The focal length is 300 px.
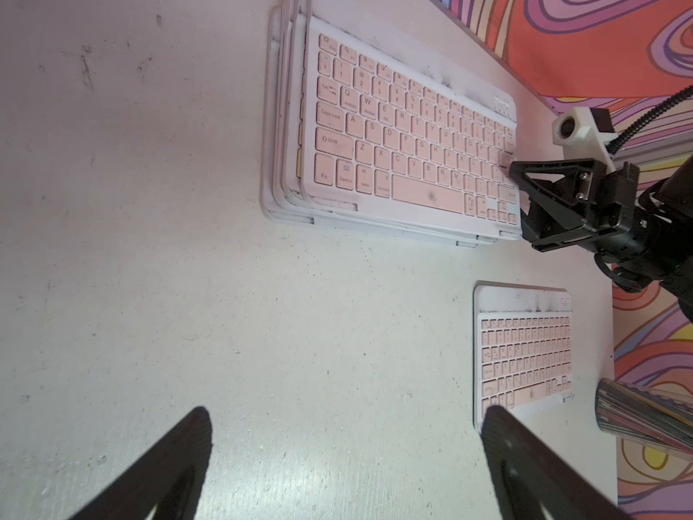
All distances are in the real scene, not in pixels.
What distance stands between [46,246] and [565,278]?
0.593 metres

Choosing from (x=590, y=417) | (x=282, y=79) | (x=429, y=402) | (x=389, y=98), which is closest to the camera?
(x=282, y=79)

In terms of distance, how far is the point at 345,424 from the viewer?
23.5cm

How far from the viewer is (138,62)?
0.172m

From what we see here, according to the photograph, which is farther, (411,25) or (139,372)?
(411,25)

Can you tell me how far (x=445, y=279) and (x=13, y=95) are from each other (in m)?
0.328

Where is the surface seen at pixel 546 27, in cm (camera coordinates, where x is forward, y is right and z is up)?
(38.4, 26.1, 28.4)

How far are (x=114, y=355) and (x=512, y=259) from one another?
413 millimetres

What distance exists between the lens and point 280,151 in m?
0.200

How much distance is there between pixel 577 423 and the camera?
1.514 feet

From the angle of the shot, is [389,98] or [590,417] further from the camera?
[590,417]

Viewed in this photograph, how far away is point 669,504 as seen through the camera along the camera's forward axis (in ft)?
1.713

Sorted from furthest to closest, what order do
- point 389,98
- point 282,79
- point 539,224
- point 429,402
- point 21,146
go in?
point 539,224 > point 429,402 > point 389,98 > point 282,79 > point 21,146

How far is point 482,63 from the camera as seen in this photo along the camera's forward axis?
1.220ft

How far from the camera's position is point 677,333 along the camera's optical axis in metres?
0.543

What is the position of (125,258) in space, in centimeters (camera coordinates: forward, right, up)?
(16.4, -12.2, 0.1)

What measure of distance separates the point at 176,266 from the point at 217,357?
58mm

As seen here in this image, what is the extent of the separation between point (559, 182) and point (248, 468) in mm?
377

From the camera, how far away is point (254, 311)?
201 millimetres

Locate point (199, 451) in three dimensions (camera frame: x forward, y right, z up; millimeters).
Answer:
(88, -43, -53)

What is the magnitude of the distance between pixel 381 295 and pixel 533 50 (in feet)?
1.365

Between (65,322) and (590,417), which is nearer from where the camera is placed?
(65,322)

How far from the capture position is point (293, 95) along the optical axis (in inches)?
7.86
